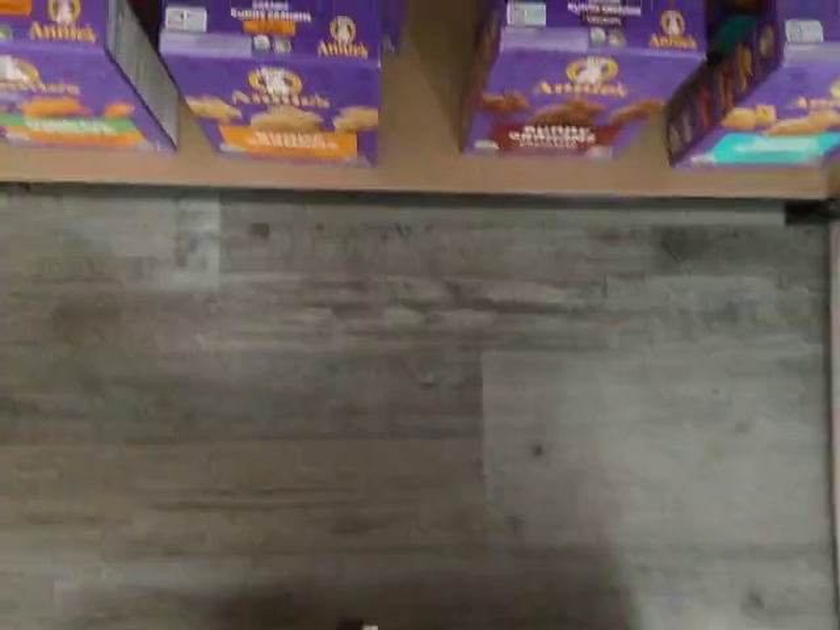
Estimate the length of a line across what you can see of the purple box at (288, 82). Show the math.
Real size ≈ 13.6 cm
Endpoints: (176, 82), (379, 82)
Size in pixels = 379 - 176 = 203 px
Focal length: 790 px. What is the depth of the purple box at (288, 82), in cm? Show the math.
Depth = focal length * real size / size in pixels = 790 * 13.6 / 203 = 52.9 cm
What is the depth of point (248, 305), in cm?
74.0
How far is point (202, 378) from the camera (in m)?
0.728
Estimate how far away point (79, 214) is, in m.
0.736
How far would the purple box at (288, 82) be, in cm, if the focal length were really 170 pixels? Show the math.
Depth = focal length * real size / size in pixels = 170 * 13.6 / 203 = 11.4 cm
